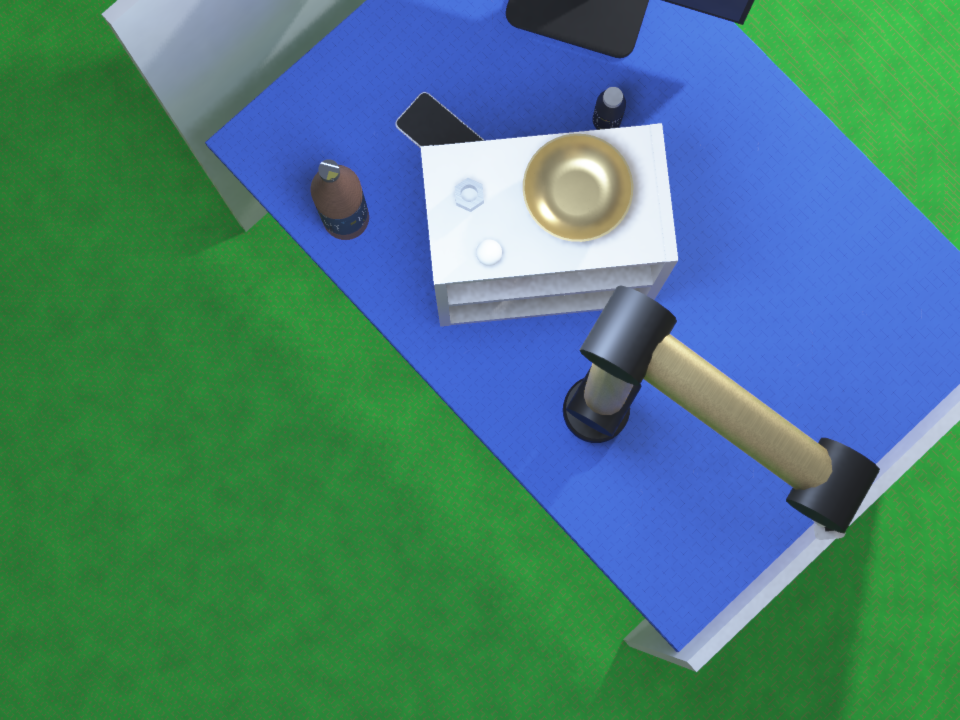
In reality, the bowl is 0.15 meters wide.
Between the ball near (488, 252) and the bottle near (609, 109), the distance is 0.45 meters.
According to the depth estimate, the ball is 2.21 meters from the camera.
